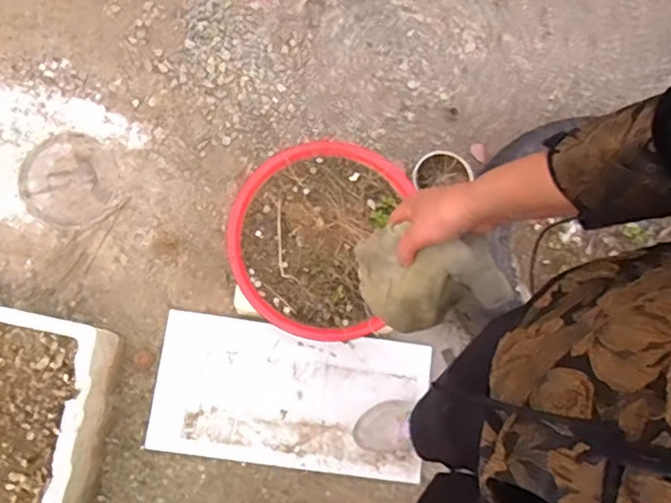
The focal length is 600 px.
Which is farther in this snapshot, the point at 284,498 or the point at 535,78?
the point at 535,78

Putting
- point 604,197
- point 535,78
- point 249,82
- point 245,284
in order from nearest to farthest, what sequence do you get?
point 604,197
point 245,284
point 249,82
point 535,78

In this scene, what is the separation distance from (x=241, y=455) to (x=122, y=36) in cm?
104.1

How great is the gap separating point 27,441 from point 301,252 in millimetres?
611

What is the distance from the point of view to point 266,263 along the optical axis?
1.168 meters

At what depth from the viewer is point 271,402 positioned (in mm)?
1324

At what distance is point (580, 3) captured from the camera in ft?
5.679

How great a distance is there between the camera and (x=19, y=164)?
54.23 inches

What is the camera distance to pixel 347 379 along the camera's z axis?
4.436 ft

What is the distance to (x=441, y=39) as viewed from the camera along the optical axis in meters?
1.612

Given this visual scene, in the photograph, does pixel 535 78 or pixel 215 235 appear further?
pixel 535 78

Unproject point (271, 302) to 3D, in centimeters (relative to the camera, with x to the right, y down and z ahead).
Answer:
(-12.5, 9.9, 115.8)

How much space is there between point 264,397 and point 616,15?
1.467 meters

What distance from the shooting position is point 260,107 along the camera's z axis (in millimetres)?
1467

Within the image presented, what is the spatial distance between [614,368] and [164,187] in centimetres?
125.2

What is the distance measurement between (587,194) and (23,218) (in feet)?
4.175

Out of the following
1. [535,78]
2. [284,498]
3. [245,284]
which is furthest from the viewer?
[535,78]

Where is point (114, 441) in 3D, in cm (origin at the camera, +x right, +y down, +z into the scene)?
(-47.3, 40.6, 127.2)

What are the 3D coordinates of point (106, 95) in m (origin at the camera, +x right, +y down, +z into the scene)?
(-0.555, -0.377, 1.433)

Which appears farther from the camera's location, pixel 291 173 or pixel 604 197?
pixel 291 173

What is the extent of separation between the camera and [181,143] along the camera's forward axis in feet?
4.691

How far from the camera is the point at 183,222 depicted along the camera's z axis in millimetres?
1395

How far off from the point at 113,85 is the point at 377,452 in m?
1.062
